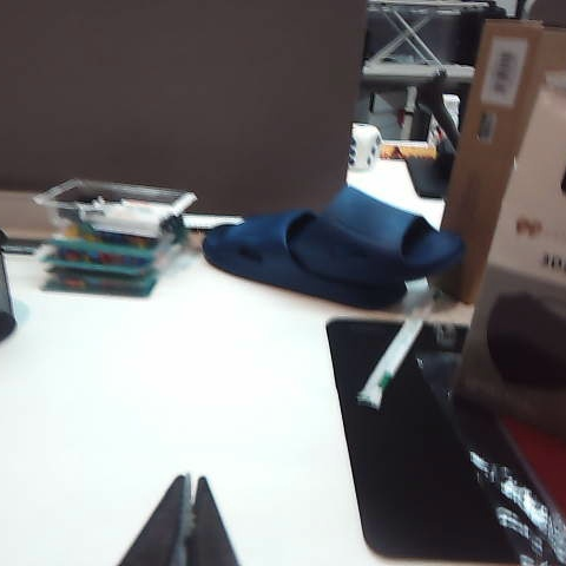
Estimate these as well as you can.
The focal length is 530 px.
**Is the white pen-like stick at x=390, y=362 leftward or rightward of the gripper?**
right

**Advance the TCP 230 millimetres along its approach direction: would it remain short of the white pen-like stick at x=390, y=362? (Y/N)**
Y

